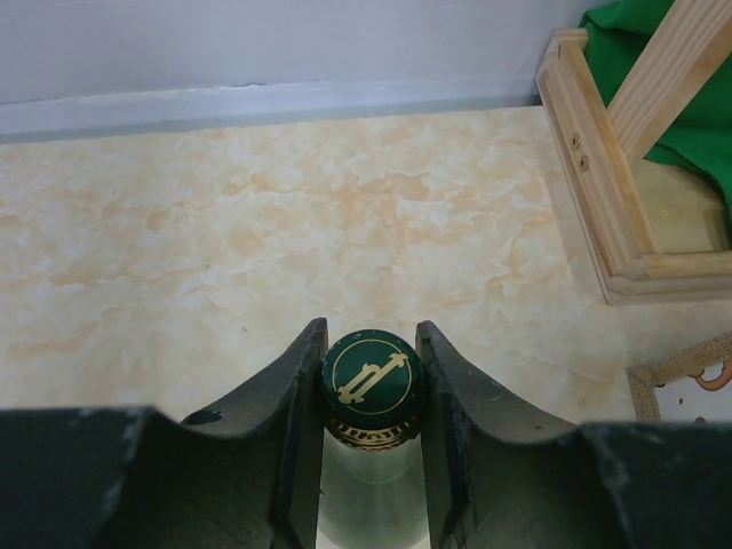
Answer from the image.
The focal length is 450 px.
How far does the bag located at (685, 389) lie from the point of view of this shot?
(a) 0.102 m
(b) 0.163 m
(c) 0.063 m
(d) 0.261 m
(d)
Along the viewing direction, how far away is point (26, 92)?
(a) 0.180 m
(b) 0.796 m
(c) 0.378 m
(c)
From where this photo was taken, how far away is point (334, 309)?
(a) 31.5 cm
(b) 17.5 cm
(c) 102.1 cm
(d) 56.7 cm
(a)
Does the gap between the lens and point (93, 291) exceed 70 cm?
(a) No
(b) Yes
(a)
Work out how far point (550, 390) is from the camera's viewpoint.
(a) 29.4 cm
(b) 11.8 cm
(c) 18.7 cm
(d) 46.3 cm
(a)
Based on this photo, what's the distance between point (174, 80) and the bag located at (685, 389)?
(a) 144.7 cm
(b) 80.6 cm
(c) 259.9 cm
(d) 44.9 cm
(d)
